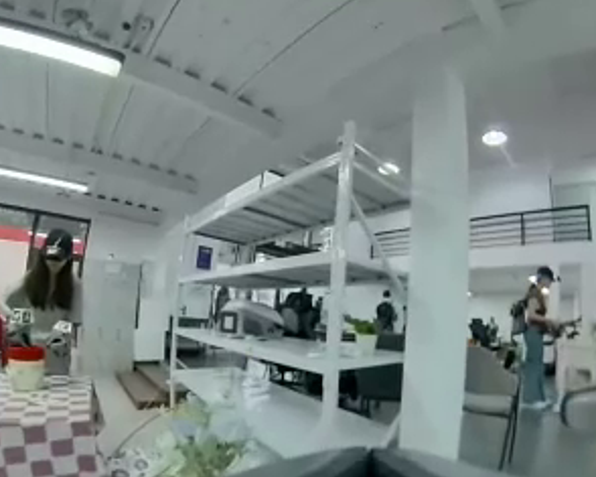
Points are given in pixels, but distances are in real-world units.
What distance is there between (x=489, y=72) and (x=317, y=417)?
7.413ft

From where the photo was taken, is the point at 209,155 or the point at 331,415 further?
the point at 209,155

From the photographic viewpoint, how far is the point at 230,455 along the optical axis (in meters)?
0.45

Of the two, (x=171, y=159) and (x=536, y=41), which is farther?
(x=171, y=159)

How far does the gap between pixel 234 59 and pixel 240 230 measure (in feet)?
4.30

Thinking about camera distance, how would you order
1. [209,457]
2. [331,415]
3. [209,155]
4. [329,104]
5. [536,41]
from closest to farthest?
[209,457] < [331,415] < [536,41] < [329,104] < [209,155]

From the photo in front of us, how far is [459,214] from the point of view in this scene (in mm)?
1360

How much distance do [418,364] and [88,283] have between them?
516.3 centimetres

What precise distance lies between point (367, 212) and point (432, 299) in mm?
778

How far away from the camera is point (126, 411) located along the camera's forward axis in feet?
9.93

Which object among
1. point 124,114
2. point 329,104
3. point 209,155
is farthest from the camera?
point 209,155

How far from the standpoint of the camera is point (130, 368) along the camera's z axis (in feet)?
15.45

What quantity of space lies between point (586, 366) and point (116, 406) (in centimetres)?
532.2

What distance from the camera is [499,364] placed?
1.28m

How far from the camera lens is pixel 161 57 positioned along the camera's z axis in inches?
85.67

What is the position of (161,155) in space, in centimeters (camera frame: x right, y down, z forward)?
(-164.7, -101.7, 369.7)

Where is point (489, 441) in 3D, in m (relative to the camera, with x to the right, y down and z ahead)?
(1.406, 1.513, 1.669)

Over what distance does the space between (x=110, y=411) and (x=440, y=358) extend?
141.02 inches

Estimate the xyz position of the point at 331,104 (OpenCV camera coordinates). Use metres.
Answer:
(0.231, -1.047, 2.349)

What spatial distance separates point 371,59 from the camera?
1.99 metres

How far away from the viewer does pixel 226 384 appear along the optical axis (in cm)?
221.3

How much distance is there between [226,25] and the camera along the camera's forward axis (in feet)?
6.16

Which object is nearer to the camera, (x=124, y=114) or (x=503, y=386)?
(x=503, y=386)
